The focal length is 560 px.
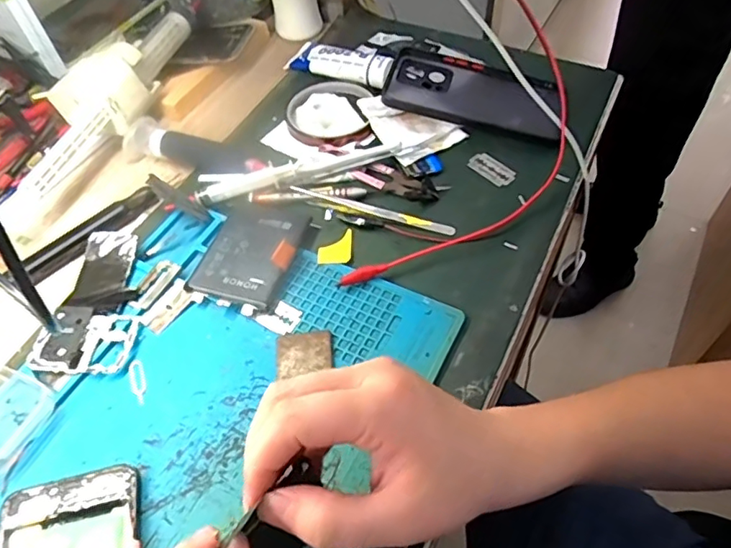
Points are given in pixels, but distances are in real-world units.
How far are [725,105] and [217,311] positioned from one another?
215.3cm

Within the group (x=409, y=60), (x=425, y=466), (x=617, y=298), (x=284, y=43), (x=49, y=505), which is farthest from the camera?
(x=617, y=298)

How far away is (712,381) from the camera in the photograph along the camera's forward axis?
337mm

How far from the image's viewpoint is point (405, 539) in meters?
0.233

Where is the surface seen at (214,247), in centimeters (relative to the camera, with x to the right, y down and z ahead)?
(-11.2, -2.0, 42.7)

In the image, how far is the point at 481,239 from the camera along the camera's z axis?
0.417m

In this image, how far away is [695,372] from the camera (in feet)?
1.129

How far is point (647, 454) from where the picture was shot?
0.299m

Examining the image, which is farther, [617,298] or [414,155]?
[617,298]

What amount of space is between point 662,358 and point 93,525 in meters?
1.197

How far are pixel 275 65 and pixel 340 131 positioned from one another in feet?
0.425

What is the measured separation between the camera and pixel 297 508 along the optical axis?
0.229 meters

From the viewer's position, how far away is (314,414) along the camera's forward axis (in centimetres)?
23.0

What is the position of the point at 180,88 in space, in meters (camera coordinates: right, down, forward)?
(-0.172, -0.174, 0.540)

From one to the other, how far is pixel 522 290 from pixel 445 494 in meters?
0.197

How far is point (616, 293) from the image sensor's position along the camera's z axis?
1226mm

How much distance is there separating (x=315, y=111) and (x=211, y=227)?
0.163 meters

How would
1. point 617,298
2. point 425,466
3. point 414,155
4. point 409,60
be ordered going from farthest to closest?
point 617,298 → point 409,60 → point 414,155 → point 425,466

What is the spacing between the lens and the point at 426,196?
44.9 cm

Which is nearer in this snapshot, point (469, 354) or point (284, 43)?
point (469, 354)

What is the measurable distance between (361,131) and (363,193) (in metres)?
0.073

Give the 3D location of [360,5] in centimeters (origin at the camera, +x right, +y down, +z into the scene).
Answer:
(-0.4, -29.8, 62.7)

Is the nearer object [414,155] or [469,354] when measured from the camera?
[469,354]
